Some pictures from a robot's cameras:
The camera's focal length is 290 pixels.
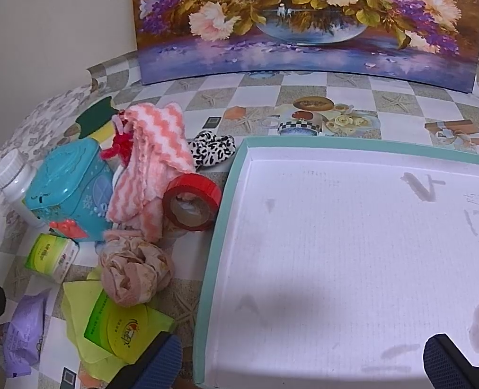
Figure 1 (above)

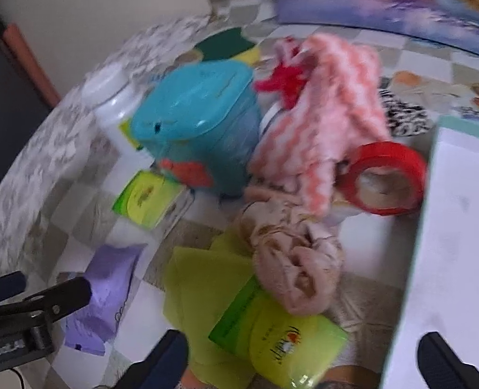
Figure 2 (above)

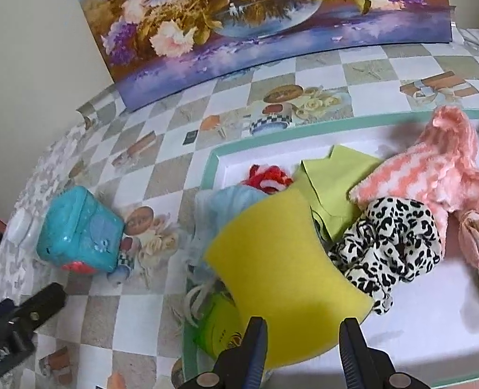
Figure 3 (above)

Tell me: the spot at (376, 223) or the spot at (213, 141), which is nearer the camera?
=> The spot at (376, 223), by the look of it.
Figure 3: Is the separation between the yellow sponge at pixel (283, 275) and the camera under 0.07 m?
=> no
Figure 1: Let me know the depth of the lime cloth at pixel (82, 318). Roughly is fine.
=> Looks like 0.21 m.
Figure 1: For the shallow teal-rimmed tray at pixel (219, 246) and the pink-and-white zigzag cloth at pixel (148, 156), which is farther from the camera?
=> The pink-and-white zigzag cloth is further.
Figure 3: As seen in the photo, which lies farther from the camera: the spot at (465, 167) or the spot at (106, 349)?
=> It would be the spot at (106, 349).
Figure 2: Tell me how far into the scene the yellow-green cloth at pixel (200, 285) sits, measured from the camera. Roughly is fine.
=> Its depth is about 0.18 m.
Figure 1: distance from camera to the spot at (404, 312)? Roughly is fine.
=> 0.18 m from the camera.
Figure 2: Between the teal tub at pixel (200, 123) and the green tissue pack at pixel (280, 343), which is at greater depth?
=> the teal tub
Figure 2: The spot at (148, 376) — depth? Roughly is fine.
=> Approximately 0.07 m.
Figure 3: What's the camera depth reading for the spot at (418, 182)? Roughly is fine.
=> Depth: 0.17 m.
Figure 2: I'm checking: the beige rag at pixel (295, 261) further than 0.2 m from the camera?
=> no
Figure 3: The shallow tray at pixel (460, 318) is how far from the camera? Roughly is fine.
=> I'd say 0.15 m.
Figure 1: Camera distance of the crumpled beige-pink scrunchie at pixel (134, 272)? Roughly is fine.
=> It's roughly 0.20 m from the lens.
